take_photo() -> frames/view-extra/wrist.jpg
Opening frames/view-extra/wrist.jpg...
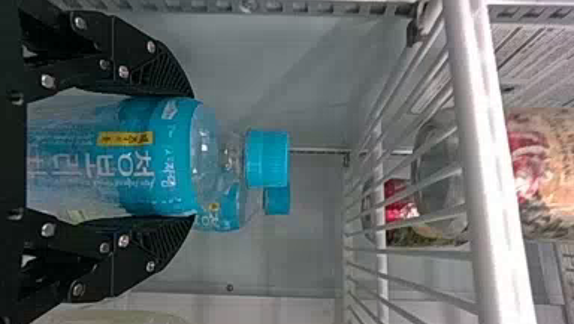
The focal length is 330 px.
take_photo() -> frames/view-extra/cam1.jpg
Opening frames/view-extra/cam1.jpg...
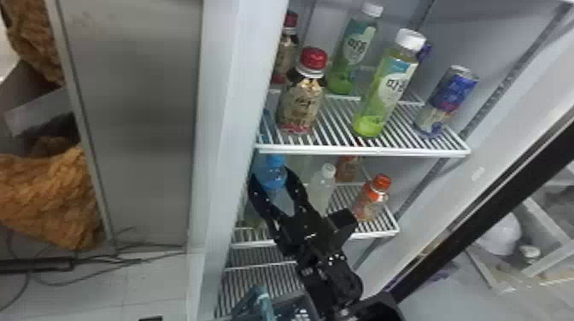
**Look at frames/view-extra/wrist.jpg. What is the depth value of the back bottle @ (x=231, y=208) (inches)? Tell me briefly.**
The back bottle @ (x=231, y=208) lies at roughly 11.0 inches from the camera.

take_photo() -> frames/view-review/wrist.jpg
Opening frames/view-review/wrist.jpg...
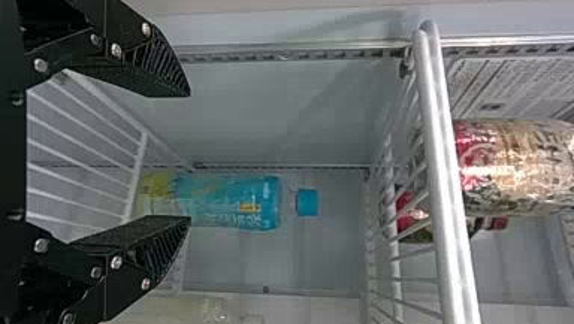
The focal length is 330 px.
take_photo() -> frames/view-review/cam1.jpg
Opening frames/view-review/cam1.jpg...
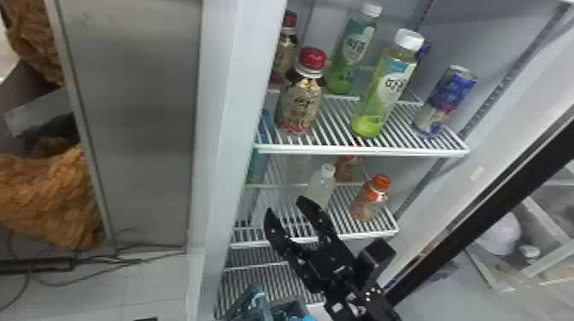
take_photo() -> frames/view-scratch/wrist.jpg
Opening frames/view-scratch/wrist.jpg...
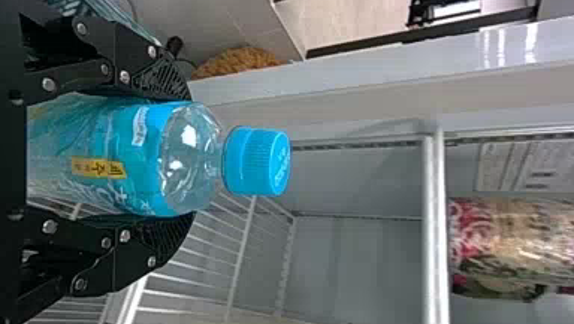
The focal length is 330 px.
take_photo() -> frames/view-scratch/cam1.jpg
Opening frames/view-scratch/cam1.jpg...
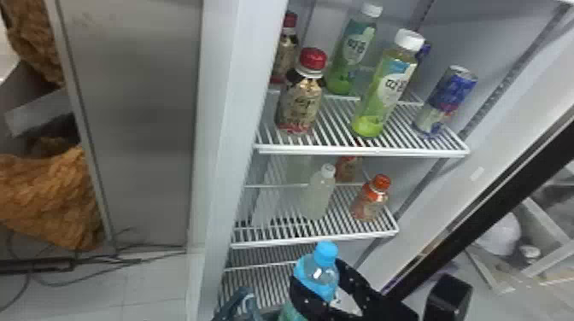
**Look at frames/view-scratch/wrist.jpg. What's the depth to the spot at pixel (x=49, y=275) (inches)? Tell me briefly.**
The camera is separated from the spot at pixel (x=49, y=275) by 4.2 inches.

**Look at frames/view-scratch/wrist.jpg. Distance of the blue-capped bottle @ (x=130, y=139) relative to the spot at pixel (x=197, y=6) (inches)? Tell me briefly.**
As the crow flies, the spot at pixel (x=197, y=6) to the blue-capped bottle @ (x=130, y=139) is 46.6 inches.

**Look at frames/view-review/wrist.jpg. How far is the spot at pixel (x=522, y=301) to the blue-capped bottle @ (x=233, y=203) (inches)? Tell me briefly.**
The estimated distance from the blue-capped bottle @ (x=233, y=203) to the spot at pixel (x=522, y=301) is 17.0 inches.

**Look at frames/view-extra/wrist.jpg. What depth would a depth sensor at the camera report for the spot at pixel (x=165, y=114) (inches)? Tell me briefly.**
In camera coordinates, the spot at pixel (x=165, y=114) has a depth of 5.8 inches.

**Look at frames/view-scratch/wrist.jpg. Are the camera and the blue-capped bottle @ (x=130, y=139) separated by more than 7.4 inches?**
No

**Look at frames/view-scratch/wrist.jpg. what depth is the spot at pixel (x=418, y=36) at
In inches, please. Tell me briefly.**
The depth of the spot at pixel (x=418, y=36) is 43.9 inches.

